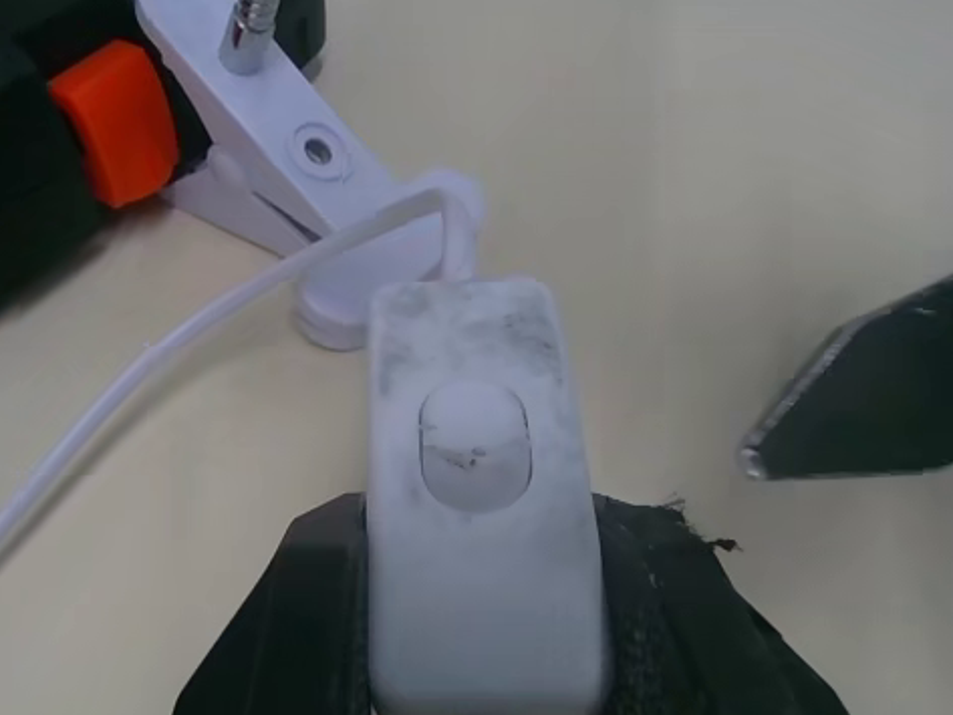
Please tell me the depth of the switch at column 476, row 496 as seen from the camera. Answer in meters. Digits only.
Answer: 0.079
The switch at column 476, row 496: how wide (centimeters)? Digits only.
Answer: 1.1
